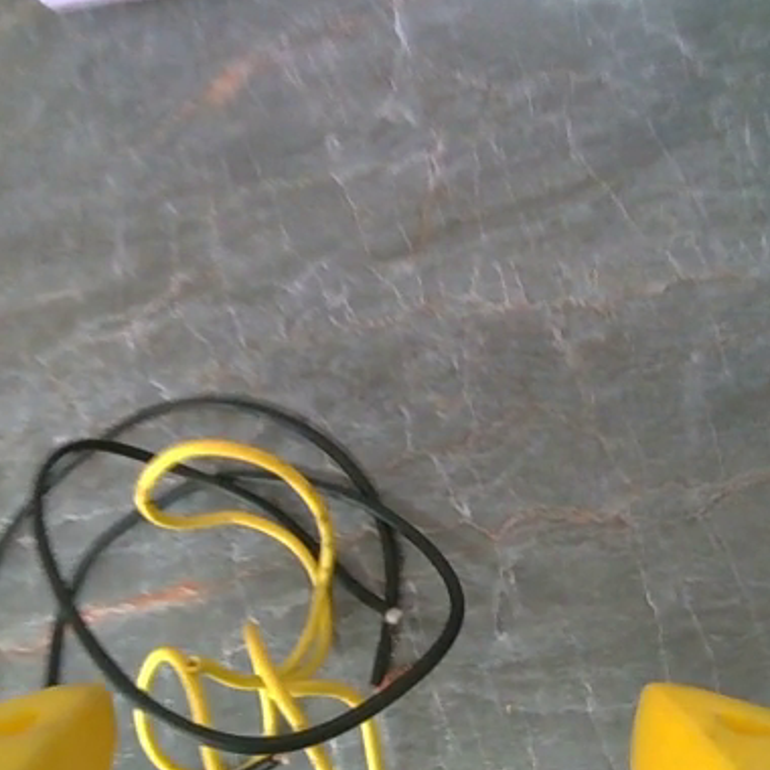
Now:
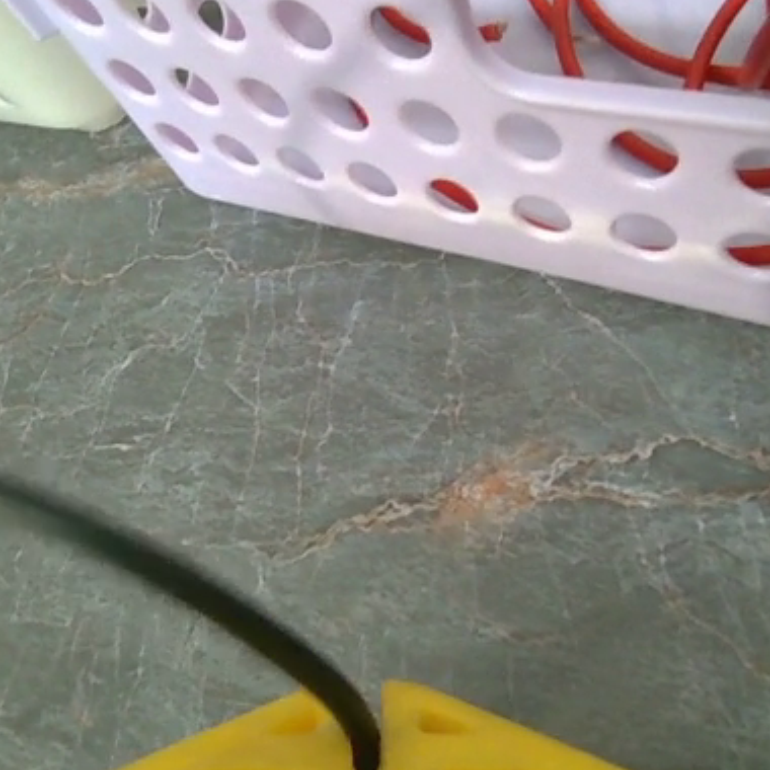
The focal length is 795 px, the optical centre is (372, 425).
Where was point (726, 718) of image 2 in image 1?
[327, 116]
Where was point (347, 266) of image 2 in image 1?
[140, 15]
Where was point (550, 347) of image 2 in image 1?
[240, 14]
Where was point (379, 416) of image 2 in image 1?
[171, 72]
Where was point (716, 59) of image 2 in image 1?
out of view
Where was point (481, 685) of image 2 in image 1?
[235, 149]
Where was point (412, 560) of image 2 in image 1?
[198, 119]
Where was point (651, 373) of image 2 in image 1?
[283, 7]
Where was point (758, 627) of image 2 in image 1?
[335, 81]
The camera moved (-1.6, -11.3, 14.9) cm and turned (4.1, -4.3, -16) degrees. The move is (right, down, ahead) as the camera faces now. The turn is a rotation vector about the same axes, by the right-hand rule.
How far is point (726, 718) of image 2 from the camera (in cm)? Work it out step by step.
Same point in image 1: (327, 116)
Lens distortion: small
Without the rotation = (327, 116) rotated by (-4.1, 4.3, 16) degrees = (464, 186)
Parallax in y = 186 - 718 = -532 px
Pixels from centre = 186 - 425 = -239 px
Depth = (focal length * move down - pixels from centre * move ahead) / parallax = (795 * (-11.3) - (-239) * 14.9) / (-532) = (-8983.5 - (-3561.1)) / (-532) = -5422.4 / (-532) = 10.2 cm
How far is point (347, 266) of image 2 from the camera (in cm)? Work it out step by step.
Same point in image 1: (140, 15)
Lens distortion: small
Without the rotation = (140, 15) rotated by (-4.1, 4.3, 16) degrees = (317, 52)
Parallax in y = 52 - 266 = -214 px
Pixels from centre = 52 - 425 = -373 px
Depth = (focal length * move down - pixels from centre * move ahead) / parallax = (795 * (-11.3) - (-373) * 14.9) / (-214) = (-8983.5 - (-5557.7)) / (-214) = -3425.8 / (-214) = 16.0 cm
